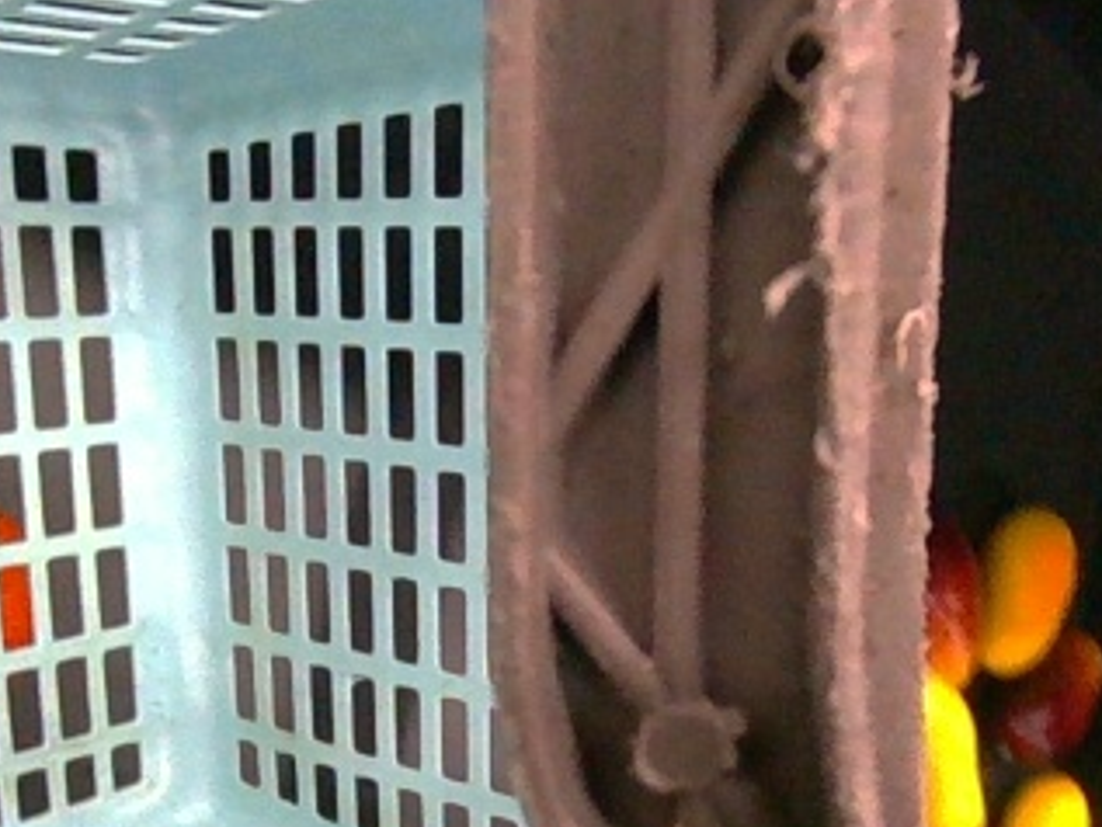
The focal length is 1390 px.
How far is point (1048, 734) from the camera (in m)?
1.055
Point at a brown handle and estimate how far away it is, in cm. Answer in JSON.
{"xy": [721, 463], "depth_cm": 7.2}
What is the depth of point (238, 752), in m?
0.382
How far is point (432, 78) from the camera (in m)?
0.284
